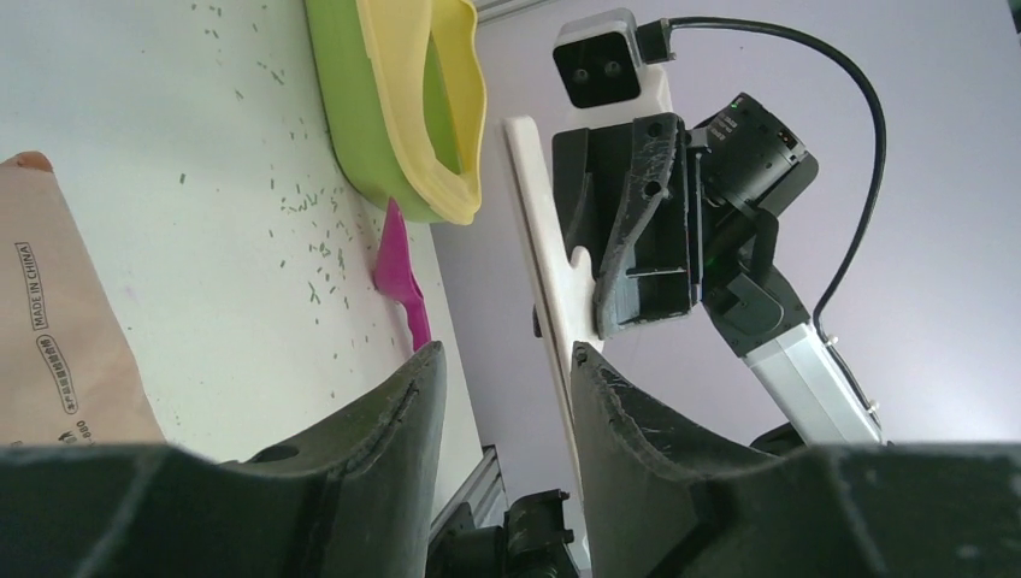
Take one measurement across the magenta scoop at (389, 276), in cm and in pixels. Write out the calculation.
Real span: about 4.3 cm
Edge pixels: (375, 281), (412, 271)
Apparent span = sqrt((412 - 375)^2 + (281 - 271)^2) = 38 px
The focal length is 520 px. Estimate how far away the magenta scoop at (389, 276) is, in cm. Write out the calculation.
Distance = focal length * real span / apparent span = 520 * 4.3 / 38 = 58.8 cm
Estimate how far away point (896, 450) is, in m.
0.034
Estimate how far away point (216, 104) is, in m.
0.384
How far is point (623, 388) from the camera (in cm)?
10.5
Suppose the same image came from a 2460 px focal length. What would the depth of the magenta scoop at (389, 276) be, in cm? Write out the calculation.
Distance = focal length * real span / apparent span = 2460 * 4.3 / 38 = 278.4 cm
